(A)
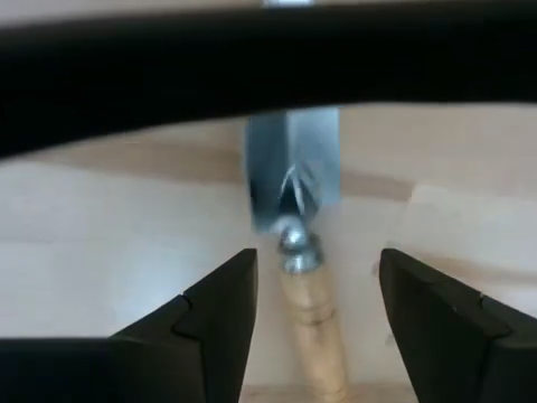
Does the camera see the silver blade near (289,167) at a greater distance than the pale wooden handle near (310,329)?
No
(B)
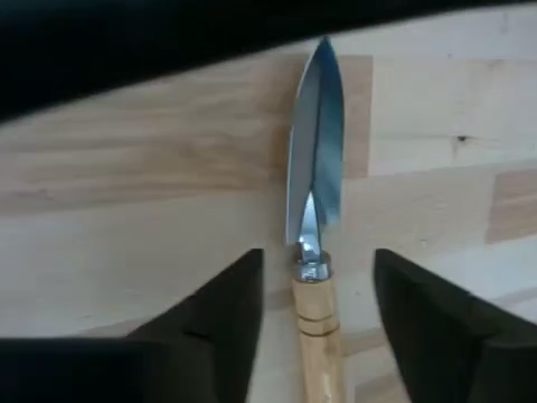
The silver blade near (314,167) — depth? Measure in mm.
129
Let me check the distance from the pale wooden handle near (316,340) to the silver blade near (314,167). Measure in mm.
73
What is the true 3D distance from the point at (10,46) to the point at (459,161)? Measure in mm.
190
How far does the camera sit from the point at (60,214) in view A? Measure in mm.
113
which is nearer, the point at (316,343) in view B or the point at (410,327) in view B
point at (410,327) in view B
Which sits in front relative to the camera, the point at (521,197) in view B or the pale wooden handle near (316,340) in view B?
pale wooden handle near (316,340) in view B
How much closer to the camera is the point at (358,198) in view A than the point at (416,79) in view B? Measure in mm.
25
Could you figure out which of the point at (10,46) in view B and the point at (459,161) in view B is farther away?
point at (459,161) in view B
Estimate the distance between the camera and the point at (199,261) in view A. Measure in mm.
135
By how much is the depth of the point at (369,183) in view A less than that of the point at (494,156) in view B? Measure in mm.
62
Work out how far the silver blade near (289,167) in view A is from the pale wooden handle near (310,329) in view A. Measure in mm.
78
